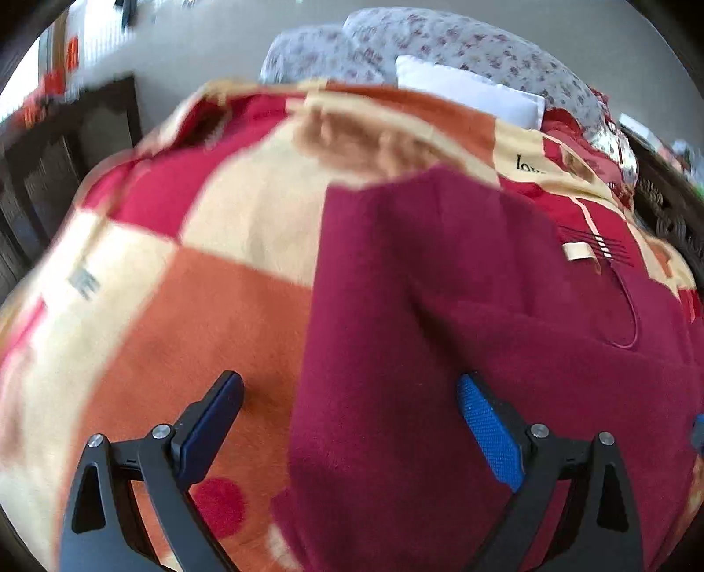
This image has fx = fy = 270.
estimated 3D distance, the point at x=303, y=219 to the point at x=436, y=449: 125 millimetres
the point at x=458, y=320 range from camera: 98 millimetres
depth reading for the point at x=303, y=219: 139 millimetres
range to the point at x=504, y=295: 107 millimetres
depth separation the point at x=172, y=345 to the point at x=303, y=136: 86 millimetres
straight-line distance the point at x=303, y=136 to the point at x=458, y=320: 196 millimetres
